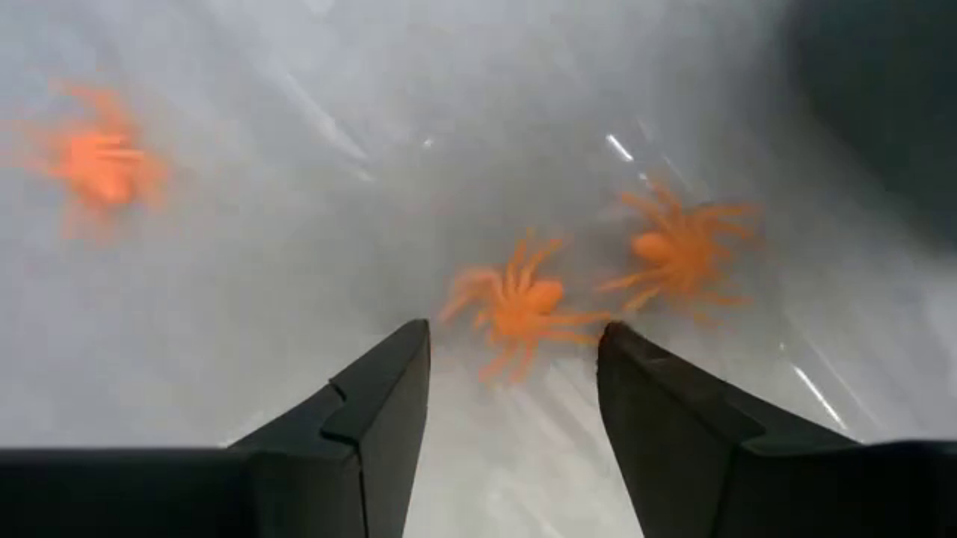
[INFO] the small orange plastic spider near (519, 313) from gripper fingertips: 0.8 cm
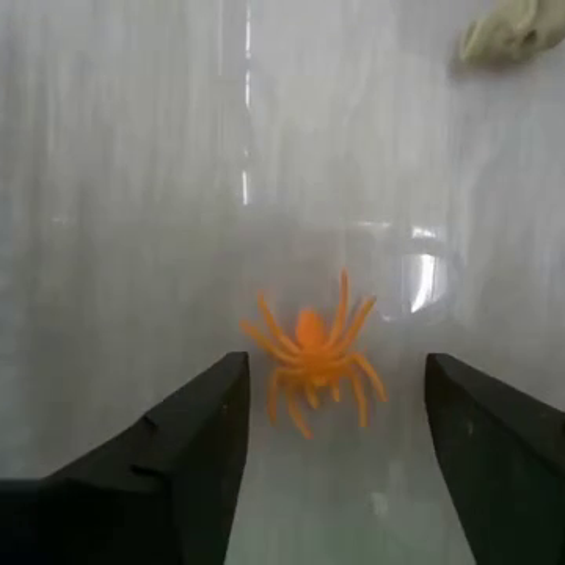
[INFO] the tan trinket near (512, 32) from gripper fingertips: 7.9 cm
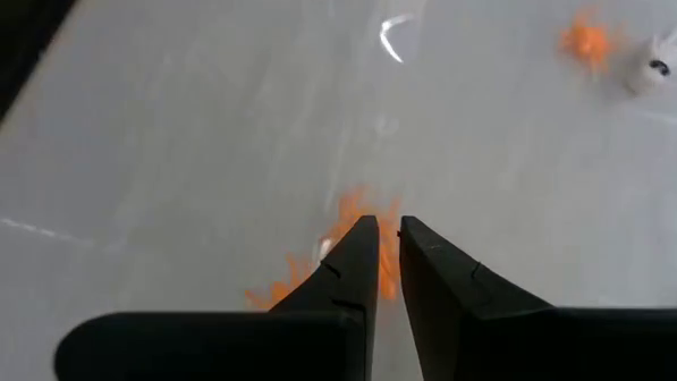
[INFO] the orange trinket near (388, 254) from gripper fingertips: 2.9 cm
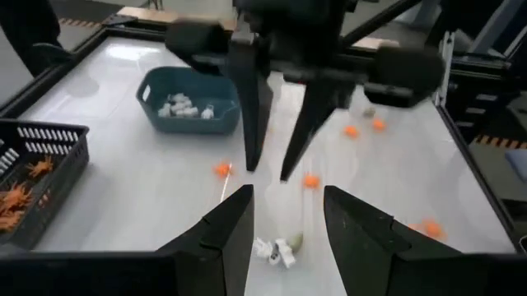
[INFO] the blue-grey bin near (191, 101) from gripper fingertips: 39.4 cm
